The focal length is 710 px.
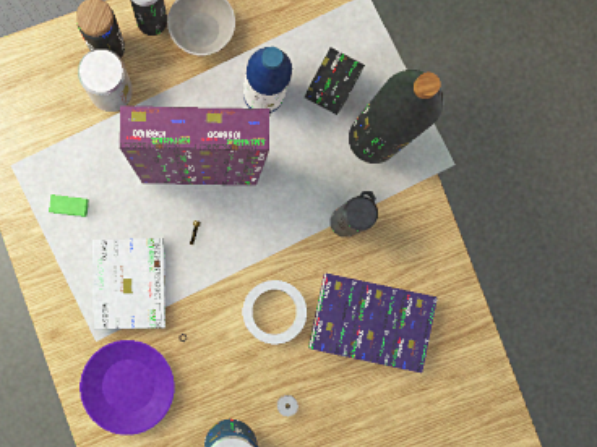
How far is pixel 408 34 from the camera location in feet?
6.828

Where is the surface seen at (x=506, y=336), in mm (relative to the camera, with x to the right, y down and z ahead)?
(570, 312, 2025)

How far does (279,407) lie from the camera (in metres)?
1.168

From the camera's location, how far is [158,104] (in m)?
1.211

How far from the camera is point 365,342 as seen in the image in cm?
118.2

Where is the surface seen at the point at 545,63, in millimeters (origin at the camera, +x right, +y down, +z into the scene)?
(687, -445, 2118)

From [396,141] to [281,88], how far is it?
7.54 inches

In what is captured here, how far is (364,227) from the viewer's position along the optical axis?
1.093 meters

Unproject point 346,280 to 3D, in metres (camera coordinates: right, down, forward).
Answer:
(0.078, 0.095, 1.188)

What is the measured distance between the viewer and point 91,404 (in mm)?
1133

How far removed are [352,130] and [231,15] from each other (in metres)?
0.281

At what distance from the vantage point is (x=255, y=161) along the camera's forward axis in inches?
39.34

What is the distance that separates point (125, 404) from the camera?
1.152m

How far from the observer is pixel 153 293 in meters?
1.154

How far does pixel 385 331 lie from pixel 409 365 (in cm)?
6.8
